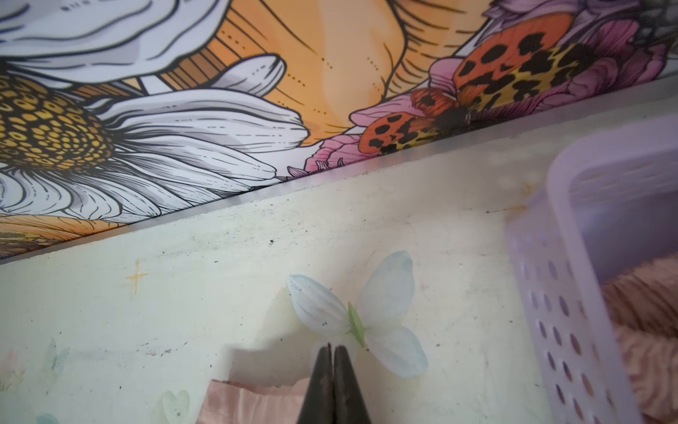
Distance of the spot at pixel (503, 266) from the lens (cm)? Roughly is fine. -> 16
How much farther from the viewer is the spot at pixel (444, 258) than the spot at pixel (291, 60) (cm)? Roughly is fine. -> 5
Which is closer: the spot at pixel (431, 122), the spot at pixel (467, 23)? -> spot at pixel (467, 23)
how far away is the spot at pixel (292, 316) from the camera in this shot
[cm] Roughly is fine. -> 20
